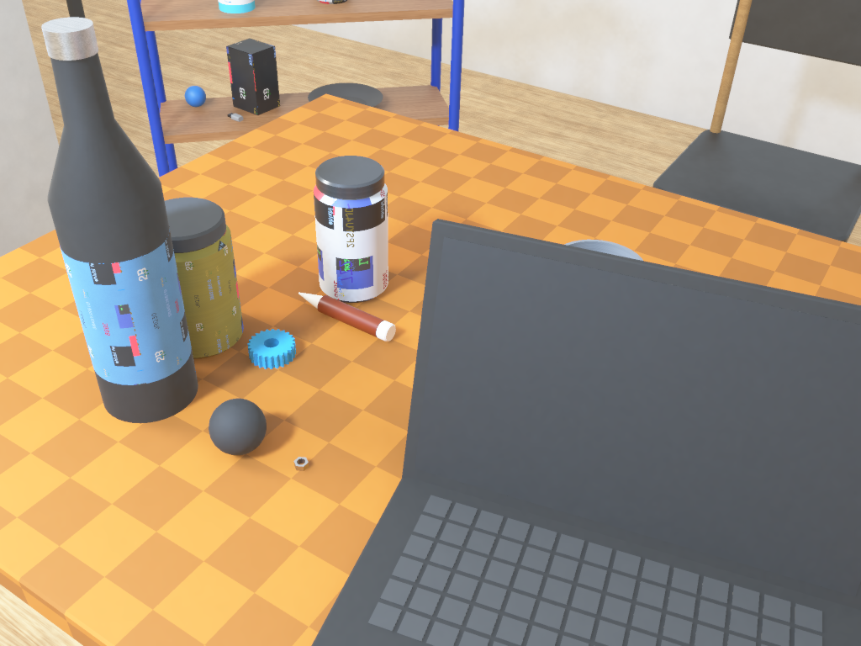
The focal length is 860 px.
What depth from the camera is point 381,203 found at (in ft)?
2.51

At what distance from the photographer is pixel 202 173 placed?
1024 millimetres

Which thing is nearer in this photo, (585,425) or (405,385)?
(585,425)

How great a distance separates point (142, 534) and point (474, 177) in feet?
1.97

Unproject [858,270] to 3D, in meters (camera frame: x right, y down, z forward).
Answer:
(0.442, -0.054, 0.885)

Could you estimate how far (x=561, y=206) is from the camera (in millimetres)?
979

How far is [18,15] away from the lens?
2.12 m

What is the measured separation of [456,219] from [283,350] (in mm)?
297

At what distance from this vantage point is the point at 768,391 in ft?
1.70

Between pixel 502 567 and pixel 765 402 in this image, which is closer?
pixel 765 402

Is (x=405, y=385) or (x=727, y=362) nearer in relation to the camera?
(x=727, y=362)

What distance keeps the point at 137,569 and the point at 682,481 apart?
363mm

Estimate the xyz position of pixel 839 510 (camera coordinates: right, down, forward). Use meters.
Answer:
(0.251, 0.115, 0.526)

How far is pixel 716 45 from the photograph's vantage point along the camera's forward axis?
10.531 feet

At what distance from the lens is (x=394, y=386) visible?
72.3cm

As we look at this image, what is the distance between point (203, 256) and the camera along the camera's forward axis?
2.248ft

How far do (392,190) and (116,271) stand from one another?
1.497 feet
